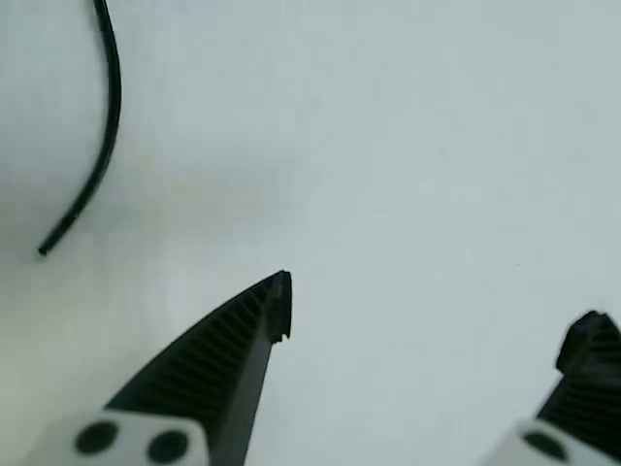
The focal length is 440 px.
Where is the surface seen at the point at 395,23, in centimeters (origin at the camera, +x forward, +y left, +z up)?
(19.4, -4.0, 8.9)

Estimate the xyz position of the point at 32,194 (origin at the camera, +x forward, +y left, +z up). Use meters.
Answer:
(0.153, 0.094, 0.011)

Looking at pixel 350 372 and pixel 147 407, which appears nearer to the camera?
pixel 147 407

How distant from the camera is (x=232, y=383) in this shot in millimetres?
89

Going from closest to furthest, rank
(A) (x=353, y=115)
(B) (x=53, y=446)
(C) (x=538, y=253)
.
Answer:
(B) (x=53, y=446)
(A) (x=353, y=115)
(C) (x=538, y=253)

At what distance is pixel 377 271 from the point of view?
20.4cm

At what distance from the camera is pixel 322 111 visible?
0.187 meters

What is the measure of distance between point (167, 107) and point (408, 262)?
0.414 ft

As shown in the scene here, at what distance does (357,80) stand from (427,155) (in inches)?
1.92

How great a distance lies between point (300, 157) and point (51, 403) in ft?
0.435

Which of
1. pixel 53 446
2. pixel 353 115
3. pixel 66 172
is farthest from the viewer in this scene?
pixel 353 115

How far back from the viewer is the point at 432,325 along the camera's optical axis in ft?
0.716

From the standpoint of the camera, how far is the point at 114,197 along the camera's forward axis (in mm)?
162

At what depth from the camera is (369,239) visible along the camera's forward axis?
7.92 inches

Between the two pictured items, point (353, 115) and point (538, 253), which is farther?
point (538, 253)

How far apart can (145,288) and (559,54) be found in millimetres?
232

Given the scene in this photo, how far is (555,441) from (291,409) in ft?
0.465

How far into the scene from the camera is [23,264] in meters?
0.155

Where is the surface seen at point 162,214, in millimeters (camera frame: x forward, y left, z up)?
(169, 55, 5)

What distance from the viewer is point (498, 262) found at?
229 mm

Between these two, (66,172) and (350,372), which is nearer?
(66,172)

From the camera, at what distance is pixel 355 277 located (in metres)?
0.201

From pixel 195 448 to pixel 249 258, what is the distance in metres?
0.113
